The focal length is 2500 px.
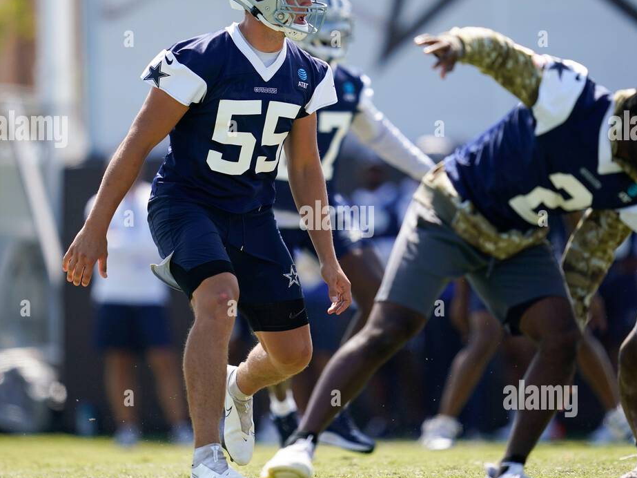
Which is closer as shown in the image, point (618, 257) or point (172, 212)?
point (172, 212)

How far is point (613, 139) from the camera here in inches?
381

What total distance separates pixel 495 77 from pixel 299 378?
499cm

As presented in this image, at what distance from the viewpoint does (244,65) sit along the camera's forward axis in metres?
10.1

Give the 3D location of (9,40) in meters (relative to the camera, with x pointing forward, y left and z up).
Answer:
(77.92, 9.64, 6.19)

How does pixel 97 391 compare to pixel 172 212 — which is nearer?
pixel 172 212

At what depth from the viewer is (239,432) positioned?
11.4 metres

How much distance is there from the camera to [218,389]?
32.7ft

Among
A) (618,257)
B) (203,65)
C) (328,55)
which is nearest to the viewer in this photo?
(203,65)

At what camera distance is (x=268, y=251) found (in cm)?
1061

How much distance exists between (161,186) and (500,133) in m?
1.44

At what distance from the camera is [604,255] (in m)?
10.0

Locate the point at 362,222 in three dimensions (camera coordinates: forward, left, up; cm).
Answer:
(1912, -34, 13)

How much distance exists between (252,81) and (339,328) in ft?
31.0

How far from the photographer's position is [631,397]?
1013 centimetres

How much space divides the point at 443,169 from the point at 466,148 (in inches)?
5.4

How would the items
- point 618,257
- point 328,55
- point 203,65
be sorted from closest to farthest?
point 203,65
point 328,55
point 618,257

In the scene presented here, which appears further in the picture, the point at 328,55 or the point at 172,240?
the point at 328,55

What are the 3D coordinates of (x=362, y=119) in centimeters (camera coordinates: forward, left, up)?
(1401, -25, 67)

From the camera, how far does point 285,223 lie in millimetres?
14049

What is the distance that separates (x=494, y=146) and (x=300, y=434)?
161 centimetres

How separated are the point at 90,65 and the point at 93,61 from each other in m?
0.04

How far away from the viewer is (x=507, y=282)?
10111mm
